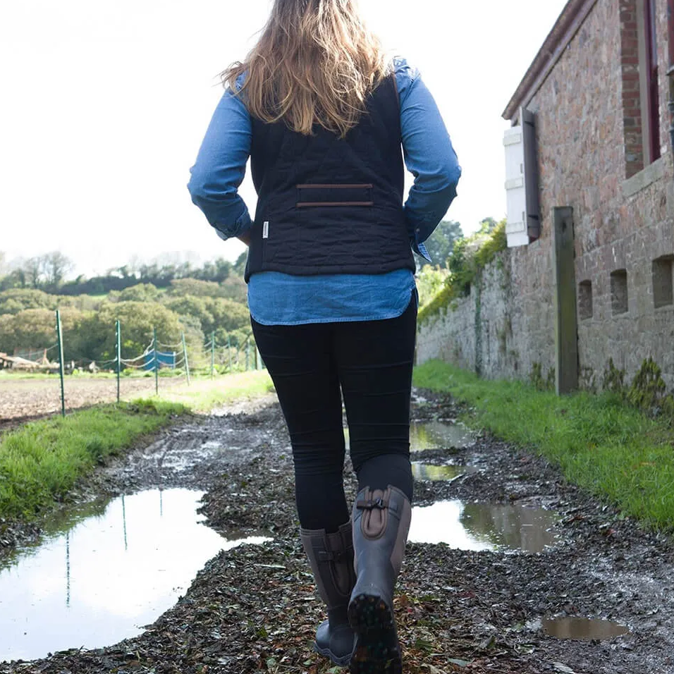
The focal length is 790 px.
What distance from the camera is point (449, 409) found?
40.0 feet

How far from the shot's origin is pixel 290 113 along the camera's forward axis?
2098 mm

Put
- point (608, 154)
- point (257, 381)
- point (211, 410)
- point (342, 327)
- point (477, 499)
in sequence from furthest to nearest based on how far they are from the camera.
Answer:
point (257, 381) > point (211, 410) > point (608, 154) > point (477, 499) > point (342, 327)

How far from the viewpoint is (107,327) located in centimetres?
5213

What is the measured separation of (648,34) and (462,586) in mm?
7005

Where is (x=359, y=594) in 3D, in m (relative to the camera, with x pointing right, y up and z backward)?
(0.05, -0.59, -1.79)

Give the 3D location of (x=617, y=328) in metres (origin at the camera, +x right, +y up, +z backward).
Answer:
(3.06, 0.10, -8.57)

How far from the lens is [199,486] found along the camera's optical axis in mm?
6479

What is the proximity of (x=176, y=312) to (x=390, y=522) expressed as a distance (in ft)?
236

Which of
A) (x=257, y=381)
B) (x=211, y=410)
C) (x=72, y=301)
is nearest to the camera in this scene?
(x=211, y=410)

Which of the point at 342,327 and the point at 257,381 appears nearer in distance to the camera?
the point at 342,327

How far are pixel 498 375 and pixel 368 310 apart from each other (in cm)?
1336

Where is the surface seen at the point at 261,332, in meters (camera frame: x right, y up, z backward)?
(-0.20, 0.01, -2.09)

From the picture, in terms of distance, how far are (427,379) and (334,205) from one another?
18.2 metres

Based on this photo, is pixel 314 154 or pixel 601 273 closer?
pixel 314 154

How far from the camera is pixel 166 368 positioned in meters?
38.6

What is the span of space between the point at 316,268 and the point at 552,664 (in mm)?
1474

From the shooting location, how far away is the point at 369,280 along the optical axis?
2020mm

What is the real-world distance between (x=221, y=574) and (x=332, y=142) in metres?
2.14

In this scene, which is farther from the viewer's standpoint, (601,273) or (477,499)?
(601,273)

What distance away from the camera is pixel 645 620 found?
295cm

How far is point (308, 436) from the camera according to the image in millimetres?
2160

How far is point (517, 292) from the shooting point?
519 inches
